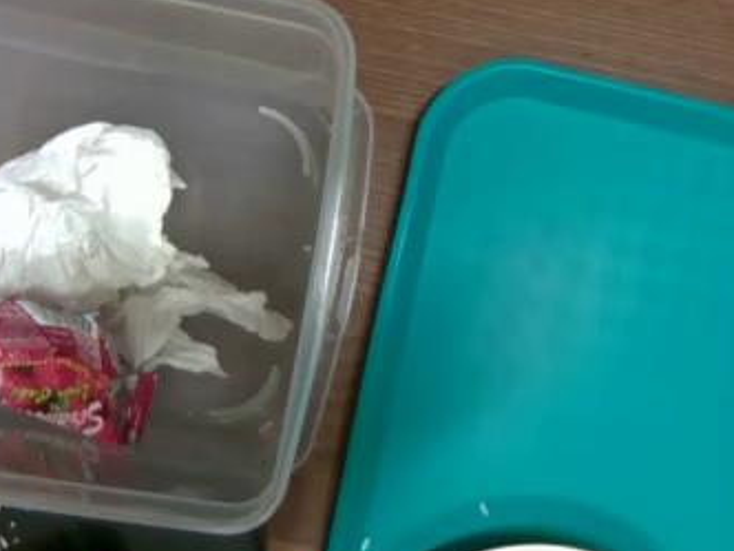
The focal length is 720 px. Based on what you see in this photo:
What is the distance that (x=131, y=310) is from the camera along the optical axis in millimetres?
317

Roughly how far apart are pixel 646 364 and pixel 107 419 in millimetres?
248

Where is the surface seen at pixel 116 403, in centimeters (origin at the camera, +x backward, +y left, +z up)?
(-30.2, 10.2, -5.3)

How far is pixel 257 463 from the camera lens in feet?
1.12

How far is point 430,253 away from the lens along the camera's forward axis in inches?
13.67

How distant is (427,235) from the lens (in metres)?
0.35

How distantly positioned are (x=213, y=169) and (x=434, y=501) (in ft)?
0.62

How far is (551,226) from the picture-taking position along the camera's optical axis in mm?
345

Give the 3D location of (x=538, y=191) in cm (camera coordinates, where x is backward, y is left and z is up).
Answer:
(-34.6, -8.4, 4.1)

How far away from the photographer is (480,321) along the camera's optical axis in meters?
0.35

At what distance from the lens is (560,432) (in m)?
0.34

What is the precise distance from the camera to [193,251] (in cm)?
34.8

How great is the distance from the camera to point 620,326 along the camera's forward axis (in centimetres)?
34.3

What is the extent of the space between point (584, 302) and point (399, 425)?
0.11m

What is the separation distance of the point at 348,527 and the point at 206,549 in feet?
0.22

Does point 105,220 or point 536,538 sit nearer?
point 105,220

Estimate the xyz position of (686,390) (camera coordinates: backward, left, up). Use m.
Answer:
(-0.342, -0.159, -0.057)

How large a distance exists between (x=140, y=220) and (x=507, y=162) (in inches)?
6.65

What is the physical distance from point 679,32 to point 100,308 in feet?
0.98

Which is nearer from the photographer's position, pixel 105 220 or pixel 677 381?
pixel 105 220

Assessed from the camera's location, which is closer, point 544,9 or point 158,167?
point 158,167
